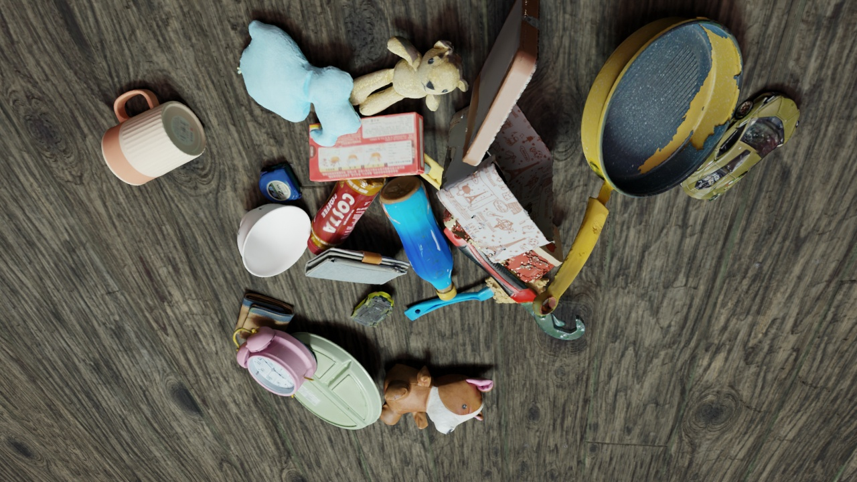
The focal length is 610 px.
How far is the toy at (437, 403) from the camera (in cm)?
113.0
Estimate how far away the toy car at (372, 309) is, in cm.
103.7
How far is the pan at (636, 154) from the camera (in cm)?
67.0
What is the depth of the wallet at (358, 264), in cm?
92.5
